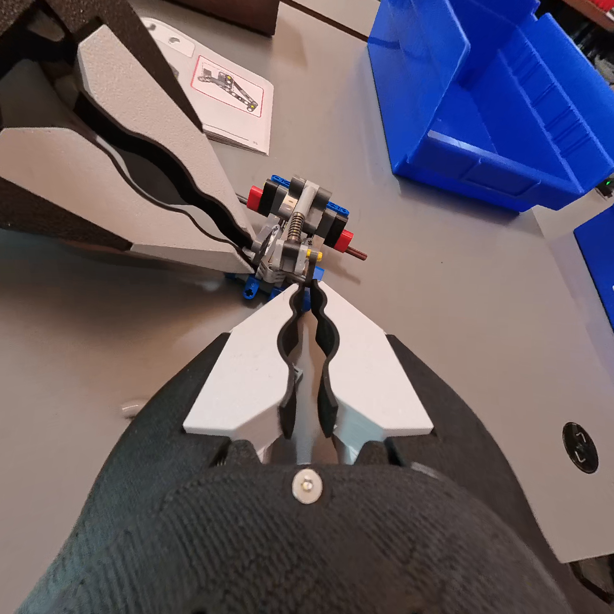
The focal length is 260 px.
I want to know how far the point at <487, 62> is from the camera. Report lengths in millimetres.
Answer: 387 mm.
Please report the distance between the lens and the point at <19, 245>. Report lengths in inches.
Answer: 5.3 in.
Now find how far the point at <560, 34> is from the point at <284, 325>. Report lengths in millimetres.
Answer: 500 mm.
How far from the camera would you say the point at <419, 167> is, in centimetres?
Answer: 23.9 cm.
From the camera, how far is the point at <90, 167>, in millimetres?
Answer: 89 mm.
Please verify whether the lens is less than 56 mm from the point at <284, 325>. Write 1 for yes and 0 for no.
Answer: 0
